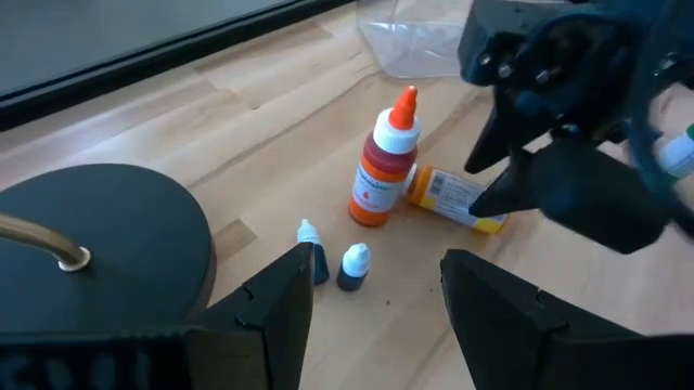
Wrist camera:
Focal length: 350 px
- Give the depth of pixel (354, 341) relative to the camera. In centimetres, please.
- 24.4 cm
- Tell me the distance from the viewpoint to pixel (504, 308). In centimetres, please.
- 7.1 cm
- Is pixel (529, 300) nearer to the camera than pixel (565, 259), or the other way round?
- Pixel (529, 300)
